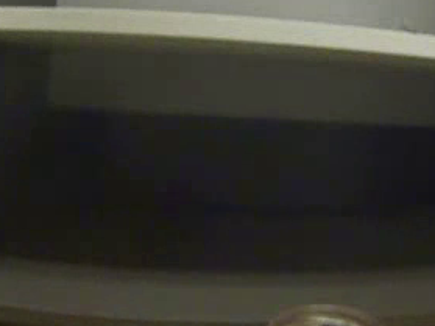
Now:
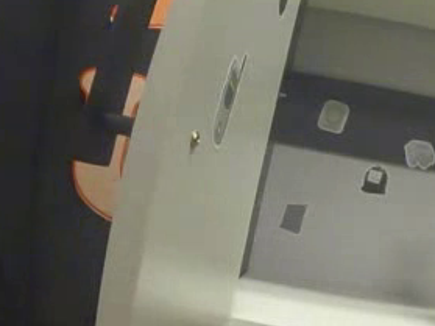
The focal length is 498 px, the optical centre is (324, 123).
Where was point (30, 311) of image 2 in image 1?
out of view
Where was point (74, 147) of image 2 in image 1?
out of view
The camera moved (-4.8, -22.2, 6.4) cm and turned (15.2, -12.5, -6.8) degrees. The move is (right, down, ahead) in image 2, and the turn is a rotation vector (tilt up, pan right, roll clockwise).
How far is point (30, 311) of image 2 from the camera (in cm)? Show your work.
In image 1: out of view, so can't triangulate
Estimated depth ≈ 89.0 cm
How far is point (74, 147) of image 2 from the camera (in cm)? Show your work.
In image 1: out of view, so can't triangulate
Estimated depth ≈ 90.9 cm
